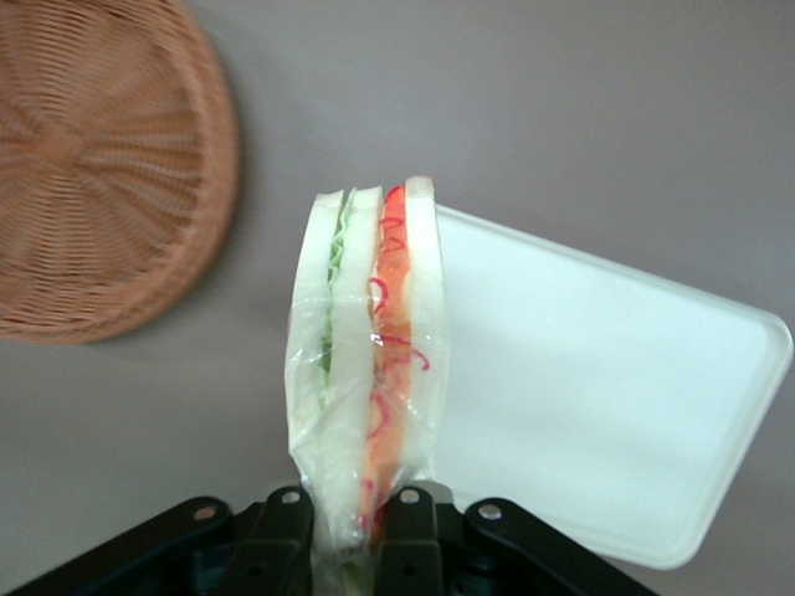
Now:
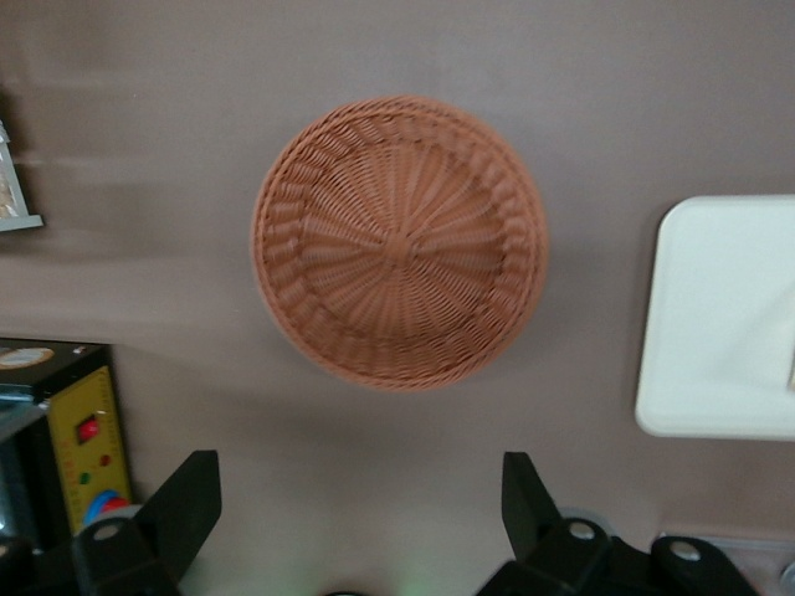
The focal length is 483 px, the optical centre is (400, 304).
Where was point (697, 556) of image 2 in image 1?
on the gripper
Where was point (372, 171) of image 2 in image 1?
[43, 30]
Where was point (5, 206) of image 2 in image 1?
out of view
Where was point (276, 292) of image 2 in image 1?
out of view
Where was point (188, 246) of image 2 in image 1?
out of view
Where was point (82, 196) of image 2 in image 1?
out of view
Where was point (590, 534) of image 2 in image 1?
on the gripper
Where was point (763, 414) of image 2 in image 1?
[463, 486]
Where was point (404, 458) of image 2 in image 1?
[15, 442]
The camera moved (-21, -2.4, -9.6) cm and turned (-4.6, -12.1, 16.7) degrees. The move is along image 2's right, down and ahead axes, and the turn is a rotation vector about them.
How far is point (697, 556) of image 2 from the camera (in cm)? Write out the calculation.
Same point in image 1: it moves with the camera, so can't triangulate
Depth ≈ 9.2 cm
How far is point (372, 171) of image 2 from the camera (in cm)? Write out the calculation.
Same point in image 1: (43, 30)
Lens distortion: small
With the camera's turn undone = (43, 30) rotated by (4.6, 12.1, -16.7) degrees = (111, 110)
Shift in x = 111 - 372 = -261 px
Pixels from centre = 111 - 400 = -289 px
Depth = (focal length × move right - pixels from centre × move ahead) / shift = (483 × (-21) - (-289) × (-9.6)) / (-261) = (-10143 - 2774.4) / (-261) = -12917.4 / (-261) = 49.5 cm
